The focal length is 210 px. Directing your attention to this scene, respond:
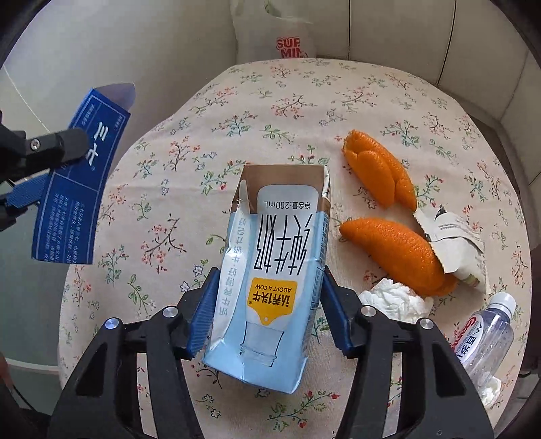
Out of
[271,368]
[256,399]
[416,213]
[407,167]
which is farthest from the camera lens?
[407,167]

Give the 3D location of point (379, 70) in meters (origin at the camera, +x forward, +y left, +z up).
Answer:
(0.262, -0.194, 0.267)

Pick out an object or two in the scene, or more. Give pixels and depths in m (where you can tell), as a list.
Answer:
- torn paper wrapper (453, 239)
- plastic bottle (483, 334)
- white plastic bag (277, 36)
- crumpled tissue (395, 300): 0.106 m

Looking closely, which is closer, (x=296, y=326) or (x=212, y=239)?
(x=296, y=326)

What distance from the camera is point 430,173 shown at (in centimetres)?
16.6

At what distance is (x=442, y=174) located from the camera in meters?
0.16

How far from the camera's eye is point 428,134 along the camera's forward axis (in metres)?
0.19

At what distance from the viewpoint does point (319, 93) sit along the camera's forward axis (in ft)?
0.79

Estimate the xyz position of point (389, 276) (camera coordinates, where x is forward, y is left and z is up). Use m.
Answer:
(0.137, -0.090, -0.043)

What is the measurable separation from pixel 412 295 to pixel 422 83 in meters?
0.38

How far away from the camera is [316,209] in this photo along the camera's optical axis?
10.2cm

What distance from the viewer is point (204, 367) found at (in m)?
0.13

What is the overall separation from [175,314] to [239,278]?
1.56 inches

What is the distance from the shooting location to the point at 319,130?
0.21m

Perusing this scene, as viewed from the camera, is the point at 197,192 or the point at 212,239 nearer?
the point at 212,239

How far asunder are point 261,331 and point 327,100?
26.2 centimetres

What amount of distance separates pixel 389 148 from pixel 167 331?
0.779 ft

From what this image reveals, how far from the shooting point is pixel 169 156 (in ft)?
0.75
